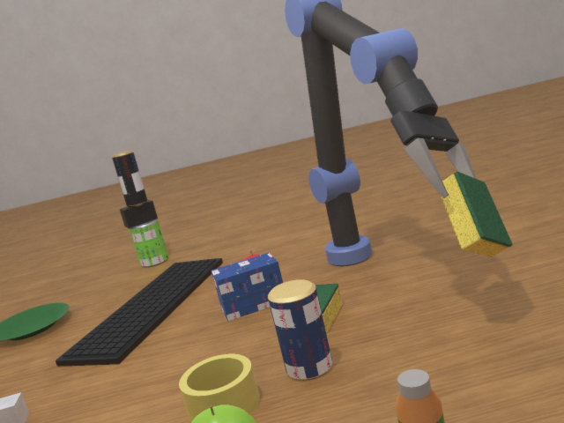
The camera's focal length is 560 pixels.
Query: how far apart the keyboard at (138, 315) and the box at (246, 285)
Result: They're about 23.4 cm apart.
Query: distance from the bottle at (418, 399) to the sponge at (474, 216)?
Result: Straight line: 29.5 cm.
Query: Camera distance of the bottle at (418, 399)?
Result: 52.8 cm or so.
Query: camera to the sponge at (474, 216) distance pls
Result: Approximately 73.3 cm.
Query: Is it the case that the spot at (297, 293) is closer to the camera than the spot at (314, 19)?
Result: Yes.
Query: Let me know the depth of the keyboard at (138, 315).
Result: Roughly 106.7 cm.
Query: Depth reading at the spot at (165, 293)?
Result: About 115.9 cm.
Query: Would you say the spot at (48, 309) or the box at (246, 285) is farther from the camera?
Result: Farther: the spot at (48, 309)
